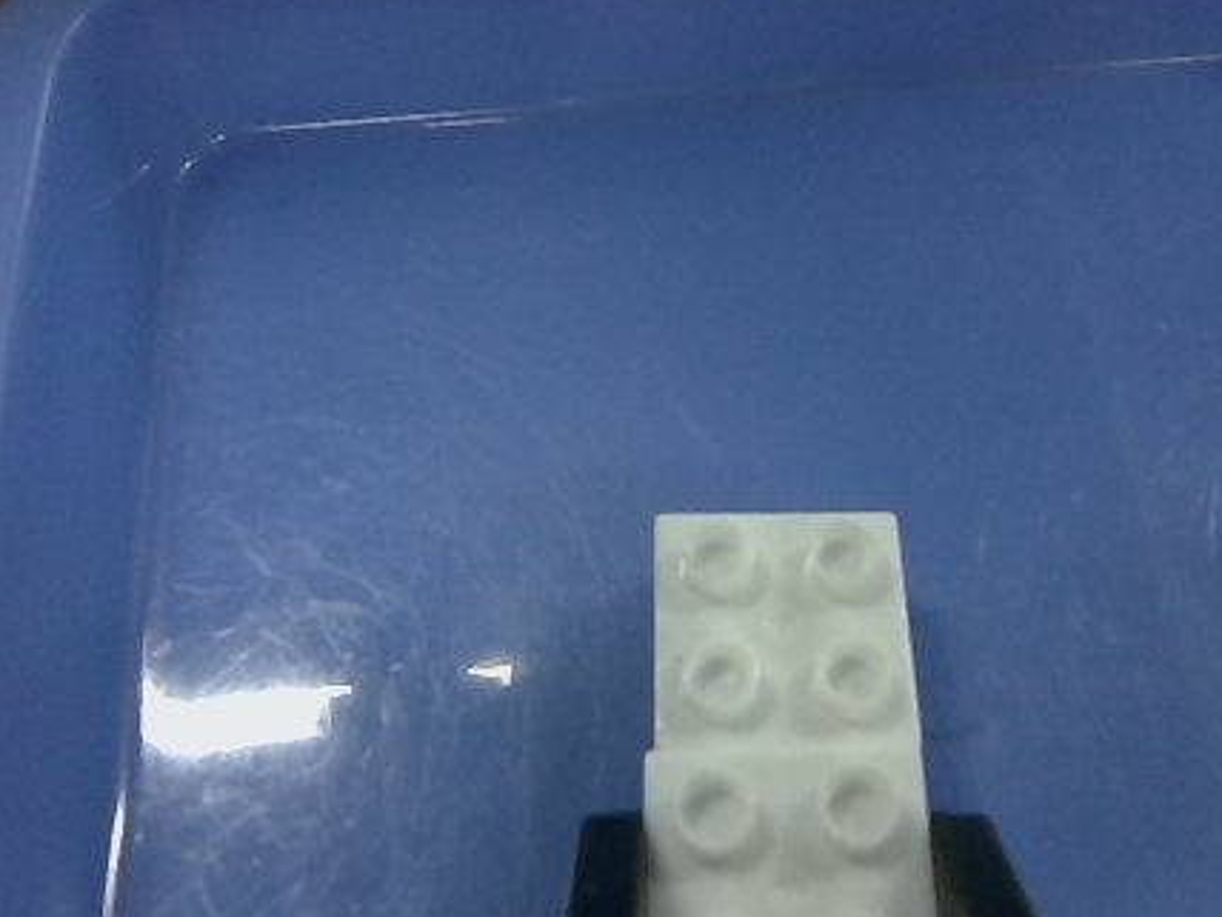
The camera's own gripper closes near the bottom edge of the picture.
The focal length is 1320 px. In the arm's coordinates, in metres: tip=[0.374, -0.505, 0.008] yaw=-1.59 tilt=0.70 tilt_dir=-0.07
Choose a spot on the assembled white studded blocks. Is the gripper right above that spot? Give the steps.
Assembled white studded blocks: at (778, 649)
Spot straight below the gripper: (789, 907)
Error right in the picture ≈ -0.002 m
Error up in the picture ≈ 0.028 m
Picture right, in the arm's axes = (cos(yaw), sin(yaw)) = (cos(-1.59), sin(-1.59)) = (-0.019, -1.000)
Picture up, in the arm's axes = (-sin(yaw), cos(yaw)) = (1.000, -0.019)
Move = error right × picture right + error up × picture up = -0.002 × (-0.019, -1.000) + 0.028 × (1.000, -0.019) = (0.028, 0.001) m
New position = tip + move = (0.374, -0.505) + (0.028, 0.001) = (0.402, -0.504) m
Length of the move = √(0.028² + 0.001²) = 0.028 m
Lined up (within 0.02 m)? 0.028 ≥ 0.02, so no
